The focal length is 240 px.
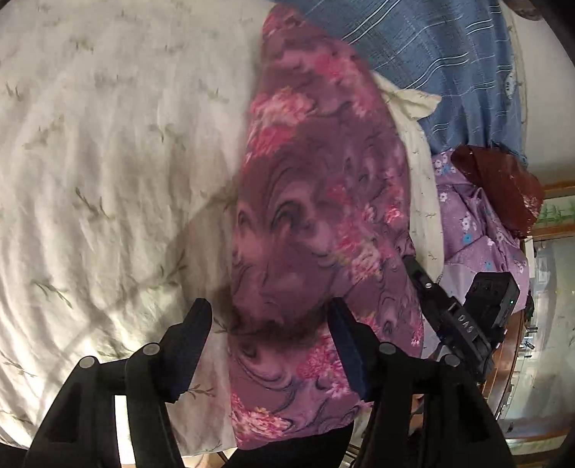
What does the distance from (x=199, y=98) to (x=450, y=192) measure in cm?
52.0

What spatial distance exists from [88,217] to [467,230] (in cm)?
59.5

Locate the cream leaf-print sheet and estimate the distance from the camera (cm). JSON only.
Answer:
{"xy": [101, 163], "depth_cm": 9.0}

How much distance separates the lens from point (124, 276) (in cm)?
10.3

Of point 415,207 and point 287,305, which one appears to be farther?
point 415,207

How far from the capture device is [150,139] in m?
0.10

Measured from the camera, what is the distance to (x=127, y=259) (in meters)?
0.10

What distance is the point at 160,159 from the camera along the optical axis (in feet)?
0.36

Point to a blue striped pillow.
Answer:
(415, 40)

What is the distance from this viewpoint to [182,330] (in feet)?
0.27

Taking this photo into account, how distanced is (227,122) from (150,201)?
0.223 feet

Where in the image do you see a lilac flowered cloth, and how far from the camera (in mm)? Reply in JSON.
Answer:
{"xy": [473, 228], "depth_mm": 416}

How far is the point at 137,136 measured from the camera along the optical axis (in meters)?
0.10

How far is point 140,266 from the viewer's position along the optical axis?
10.7cm

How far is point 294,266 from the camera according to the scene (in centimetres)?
11.4

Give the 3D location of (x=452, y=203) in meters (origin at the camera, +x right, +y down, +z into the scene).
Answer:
(0.361, -0.069, 0.419)

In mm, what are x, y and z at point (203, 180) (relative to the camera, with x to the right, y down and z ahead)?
(-48, -31, 127)

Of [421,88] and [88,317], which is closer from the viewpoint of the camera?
[88,317]

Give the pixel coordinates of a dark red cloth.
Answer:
[500,186]

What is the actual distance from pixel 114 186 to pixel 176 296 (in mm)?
71

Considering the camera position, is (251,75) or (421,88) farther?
(421,88)
